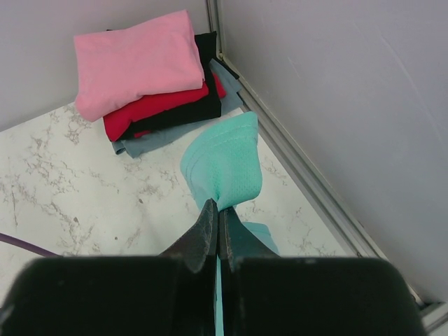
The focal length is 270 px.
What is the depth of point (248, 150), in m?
0.137
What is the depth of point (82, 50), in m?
0.540
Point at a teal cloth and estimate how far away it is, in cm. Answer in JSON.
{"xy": [220, 164], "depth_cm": 14.1}
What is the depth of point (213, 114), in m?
0.557
